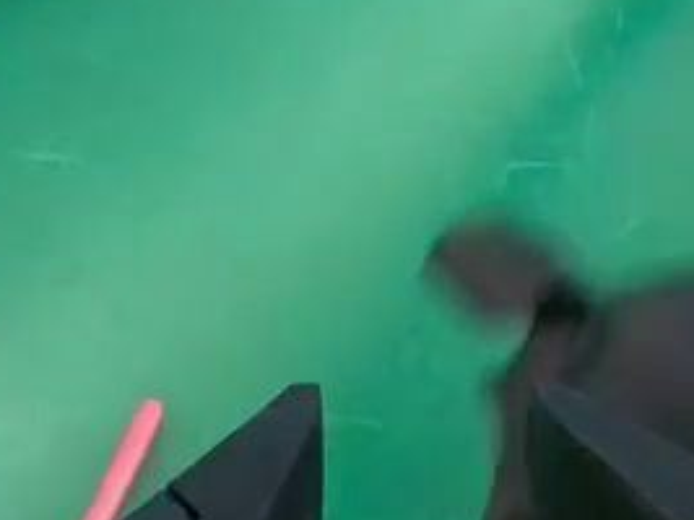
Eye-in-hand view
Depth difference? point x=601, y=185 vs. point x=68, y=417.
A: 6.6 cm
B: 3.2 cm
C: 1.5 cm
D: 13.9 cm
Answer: D
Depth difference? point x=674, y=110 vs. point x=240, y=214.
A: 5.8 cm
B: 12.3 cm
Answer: B
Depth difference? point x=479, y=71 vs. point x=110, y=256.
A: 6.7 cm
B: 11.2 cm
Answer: B
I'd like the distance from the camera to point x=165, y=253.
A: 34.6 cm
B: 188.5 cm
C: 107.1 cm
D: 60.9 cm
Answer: A
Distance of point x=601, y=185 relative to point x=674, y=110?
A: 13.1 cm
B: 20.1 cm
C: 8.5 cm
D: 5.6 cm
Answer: C
